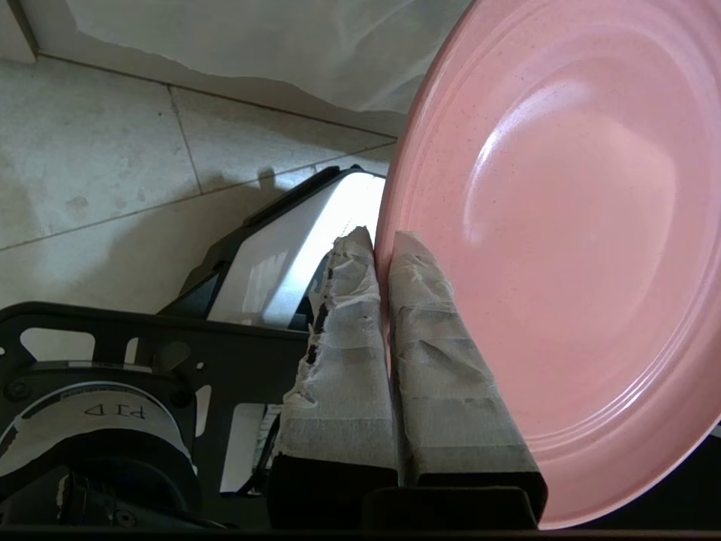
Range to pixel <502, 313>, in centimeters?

Roughly 18.0 centimeters.

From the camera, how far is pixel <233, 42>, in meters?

0.417 meters.

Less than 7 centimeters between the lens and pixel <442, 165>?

no

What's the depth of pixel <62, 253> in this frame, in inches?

About 24.7 inches.

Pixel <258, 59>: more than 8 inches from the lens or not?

yes

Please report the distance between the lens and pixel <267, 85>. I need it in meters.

I'd say 0.620 meters.

